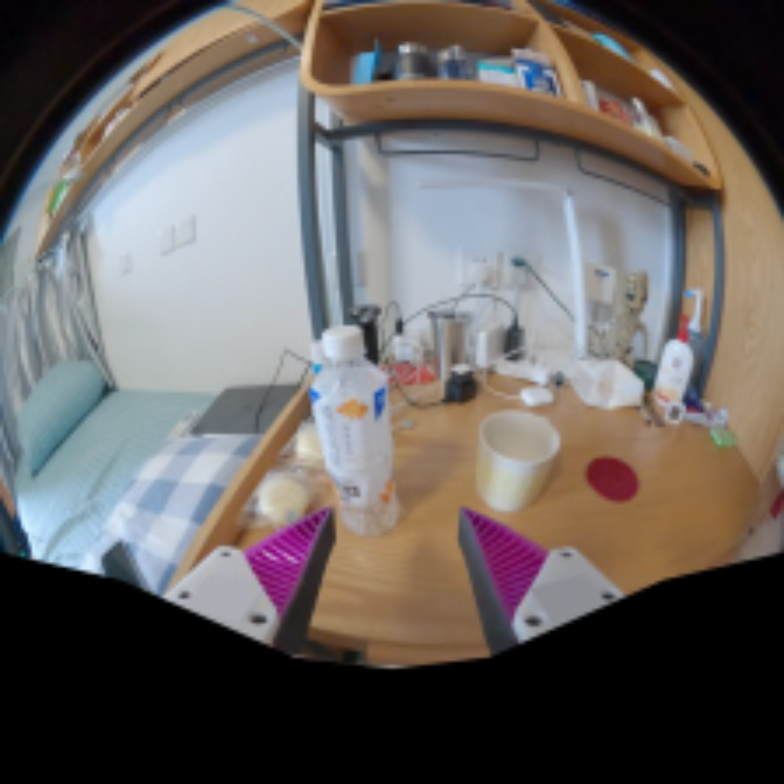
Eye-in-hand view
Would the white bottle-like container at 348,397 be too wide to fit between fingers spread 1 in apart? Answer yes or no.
Yes.
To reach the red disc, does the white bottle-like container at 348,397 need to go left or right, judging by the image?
right
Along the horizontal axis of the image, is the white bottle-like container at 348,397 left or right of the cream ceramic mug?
left
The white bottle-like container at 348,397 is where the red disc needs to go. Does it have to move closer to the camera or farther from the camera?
closer
